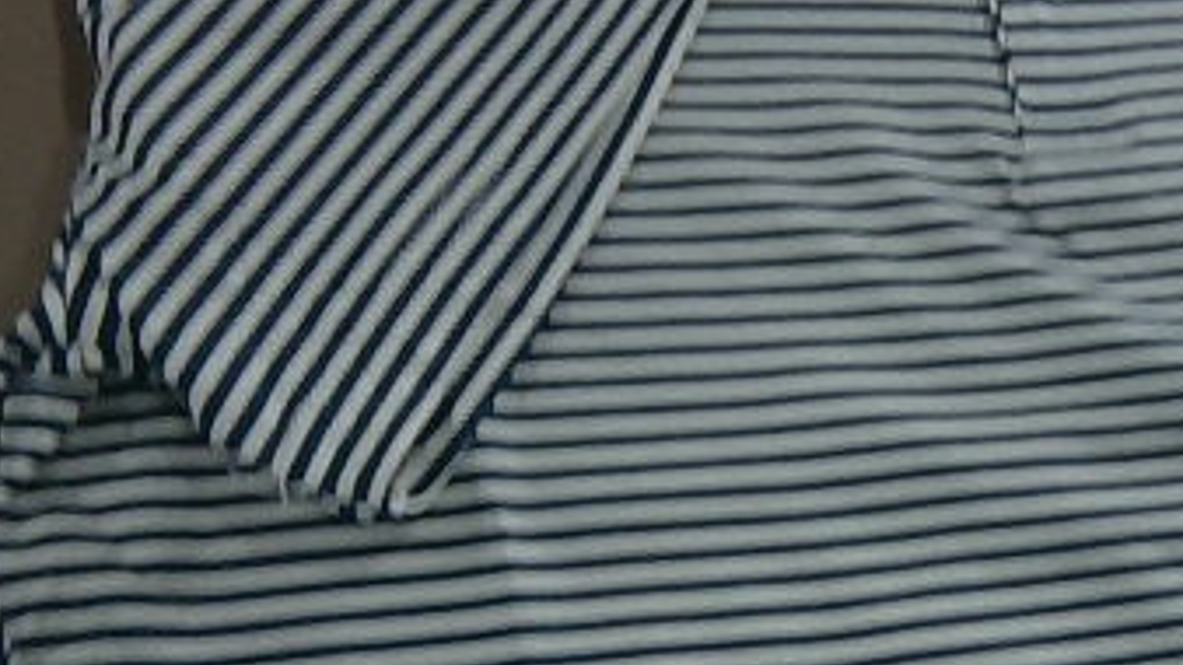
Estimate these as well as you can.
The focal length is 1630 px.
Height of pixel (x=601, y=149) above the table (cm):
0.0
